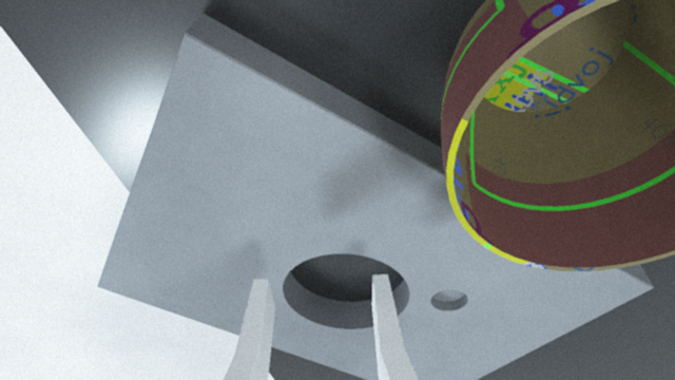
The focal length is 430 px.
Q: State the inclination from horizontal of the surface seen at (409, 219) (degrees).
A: 0°
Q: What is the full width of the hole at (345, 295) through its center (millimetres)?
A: 54mm
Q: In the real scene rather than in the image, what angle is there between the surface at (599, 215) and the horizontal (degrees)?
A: 85°
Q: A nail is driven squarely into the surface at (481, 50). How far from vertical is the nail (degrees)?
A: 86°
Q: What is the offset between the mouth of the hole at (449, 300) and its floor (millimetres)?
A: 5mm
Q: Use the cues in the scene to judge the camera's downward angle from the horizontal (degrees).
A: 48°
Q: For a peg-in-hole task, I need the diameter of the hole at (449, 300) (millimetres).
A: 15mm
